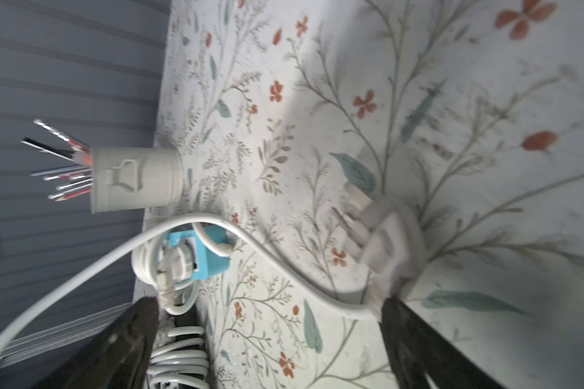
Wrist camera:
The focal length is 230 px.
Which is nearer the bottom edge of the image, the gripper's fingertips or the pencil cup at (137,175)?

the gripper's fingertips

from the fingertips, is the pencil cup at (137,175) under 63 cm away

yes

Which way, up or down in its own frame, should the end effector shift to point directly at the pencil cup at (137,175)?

down

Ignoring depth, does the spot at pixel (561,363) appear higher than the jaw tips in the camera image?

no

